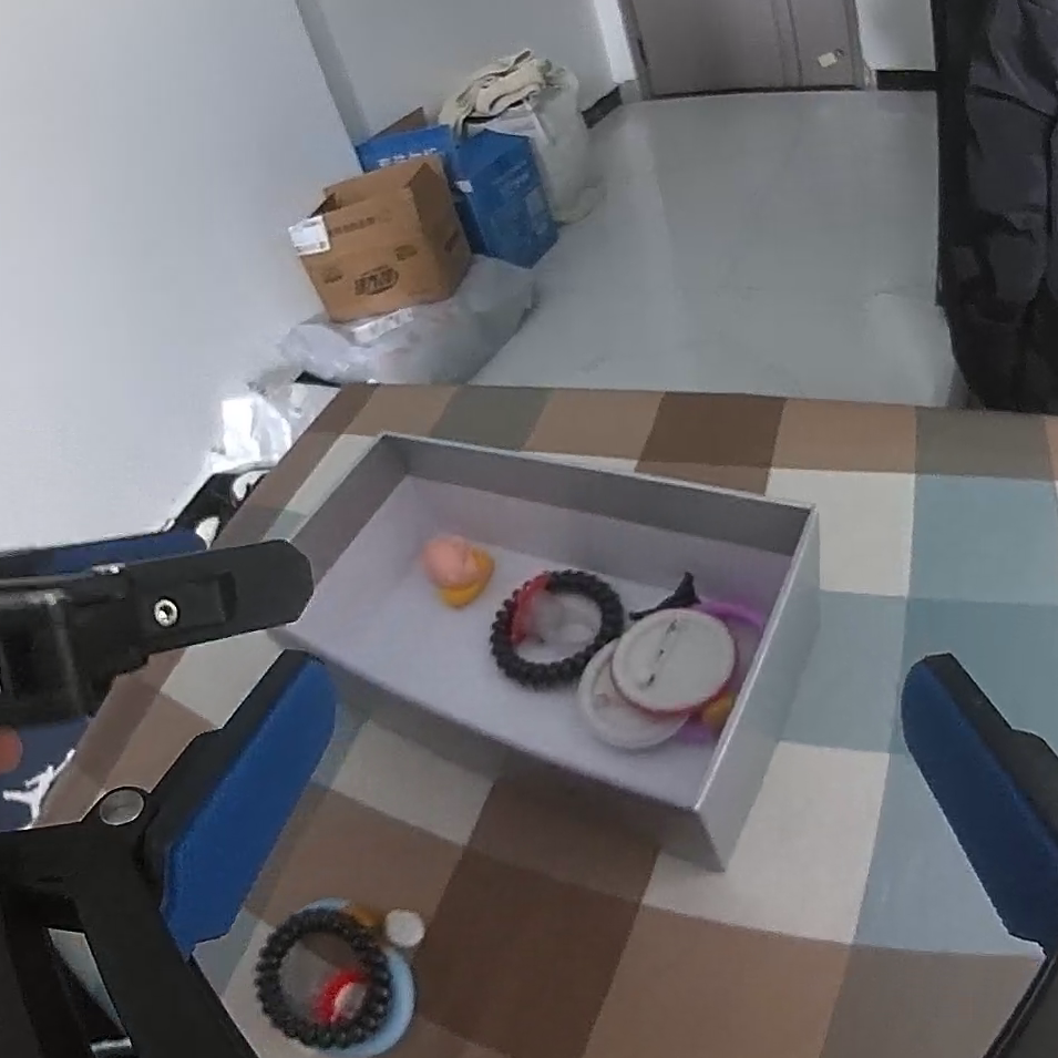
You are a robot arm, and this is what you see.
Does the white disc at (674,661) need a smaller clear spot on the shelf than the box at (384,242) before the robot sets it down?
yes
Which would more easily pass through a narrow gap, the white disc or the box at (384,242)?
the white disc
